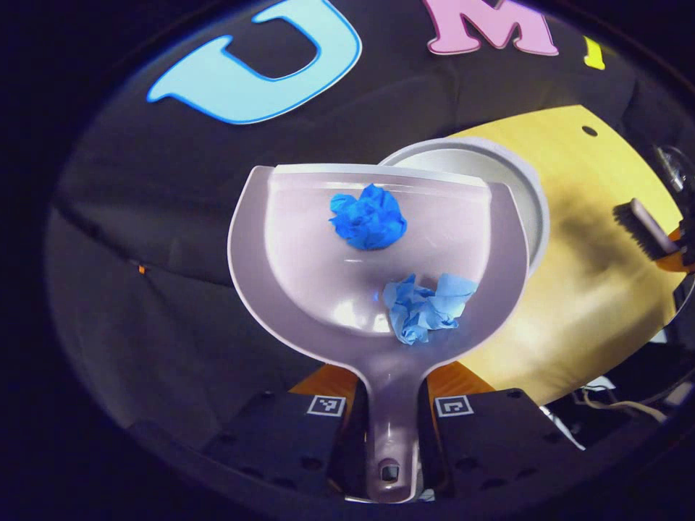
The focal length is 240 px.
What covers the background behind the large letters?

Dark, black fabric-like material

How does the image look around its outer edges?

The edges fade to black around a rounded wide-angle view.

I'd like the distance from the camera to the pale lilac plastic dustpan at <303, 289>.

approximately 15.3 centimeters

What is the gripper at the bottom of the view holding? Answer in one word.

Dustpan

